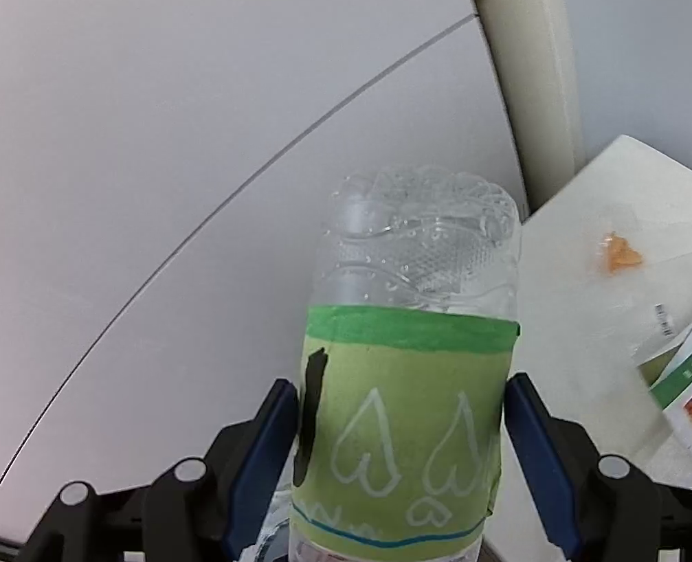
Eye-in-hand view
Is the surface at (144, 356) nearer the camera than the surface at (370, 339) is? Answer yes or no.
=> no
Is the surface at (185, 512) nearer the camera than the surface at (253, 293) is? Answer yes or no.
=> yes
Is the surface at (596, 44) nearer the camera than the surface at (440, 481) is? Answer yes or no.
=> no
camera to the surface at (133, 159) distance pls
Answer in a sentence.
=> The surface at (133, 159) is at a depth of 301 mm.
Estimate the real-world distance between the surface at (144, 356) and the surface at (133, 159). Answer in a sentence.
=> The vector from the surface at (144, 356) to the surface at (133, 159) has a length of 215 mm.
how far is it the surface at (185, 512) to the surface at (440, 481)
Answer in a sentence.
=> The distance of the surface at (185, 512) from the surface at (440, 481) is about 59 mm.
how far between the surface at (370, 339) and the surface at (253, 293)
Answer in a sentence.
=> Measured in 3D, the distance from the surface at (370, 339) to the surface at (253, 293) is 353 mm.
